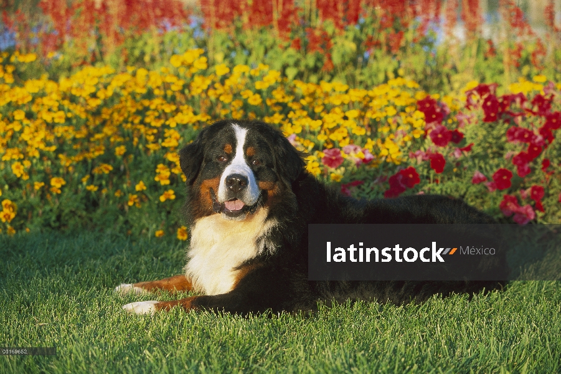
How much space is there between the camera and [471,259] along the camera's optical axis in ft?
12.9

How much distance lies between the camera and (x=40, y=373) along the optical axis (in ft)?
8.63

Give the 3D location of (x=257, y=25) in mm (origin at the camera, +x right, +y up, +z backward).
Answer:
(-325, 2270, -7910)

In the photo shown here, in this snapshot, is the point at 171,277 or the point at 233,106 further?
the point at 233,106

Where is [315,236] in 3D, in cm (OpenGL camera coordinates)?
(23, -33, -375)

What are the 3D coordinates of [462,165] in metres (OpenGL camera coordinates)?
(1.82, 0.21, -5.60)

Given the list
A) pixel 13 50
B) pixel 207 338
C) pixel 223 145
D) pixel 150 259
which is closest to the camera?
pixel 207 338

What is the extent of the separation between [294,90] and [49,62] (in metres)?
4.35

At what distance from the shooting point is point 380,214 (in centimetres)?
392

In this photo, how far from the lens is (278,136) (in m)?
3.73

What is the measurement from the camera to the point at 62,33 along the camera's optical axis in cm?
886

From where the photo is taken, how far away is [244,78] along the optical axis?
6738 millimetres

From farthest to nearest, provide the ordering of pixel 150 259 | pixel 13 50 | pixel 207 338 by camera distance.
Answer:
pixel 13 50
pixel 150 259
pixel 207 338

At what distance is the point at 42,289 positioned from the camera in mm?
3973

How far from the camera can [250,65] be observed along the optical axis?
296 inches

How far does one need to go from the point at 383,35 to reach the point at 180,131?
12.2 feet

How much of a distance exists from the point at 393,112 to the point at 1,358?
4.18m

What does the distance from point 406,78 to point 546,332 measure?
5.22m

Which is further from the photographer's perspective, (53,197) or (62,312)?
(53,197)

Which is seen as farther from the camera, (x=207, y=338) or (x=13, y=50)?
(x=13, y=50)

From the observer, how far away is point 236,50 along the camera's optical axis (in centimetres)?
782

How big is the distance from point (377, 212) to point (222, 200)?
1.12 m

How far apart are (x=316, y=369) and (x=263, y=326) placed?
68 centimetres
